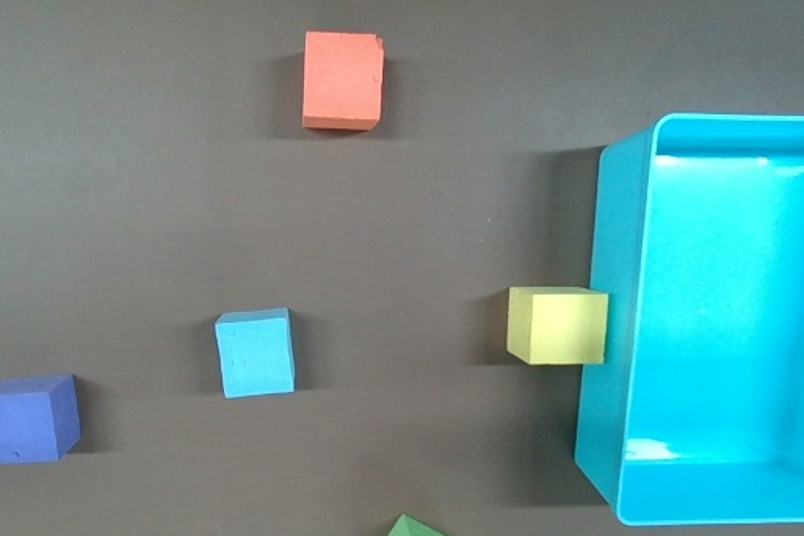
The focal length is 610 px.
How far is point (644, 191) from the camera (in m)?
0.445
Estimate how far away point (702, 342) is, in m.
0.564
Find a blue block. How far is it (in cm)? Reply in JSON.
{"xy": [27, 416], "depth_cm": 49.6}
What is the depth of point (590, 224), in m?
0.542
